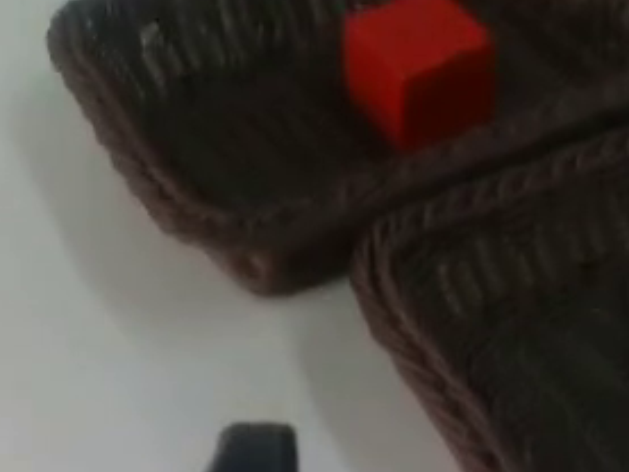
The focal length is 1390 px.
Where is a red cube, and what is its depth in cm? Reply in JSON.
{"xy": [414, 53], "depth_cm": 60.1}
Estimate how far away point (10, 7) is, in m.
0.77
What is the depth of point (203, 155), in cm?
63.9
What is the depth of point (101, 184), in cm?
65.2
